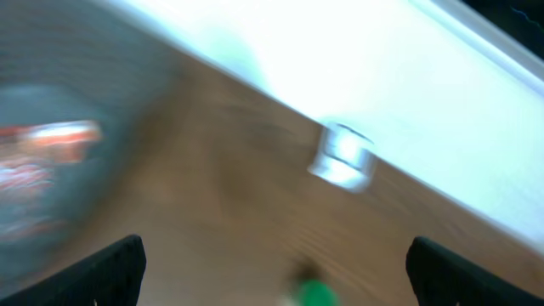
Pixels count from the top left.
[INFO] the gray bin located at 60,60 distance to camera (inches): 21.4
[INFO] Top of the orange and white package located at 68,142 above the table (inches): 1.1
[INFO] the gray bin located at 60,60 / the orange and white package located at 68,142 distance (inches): 7.6
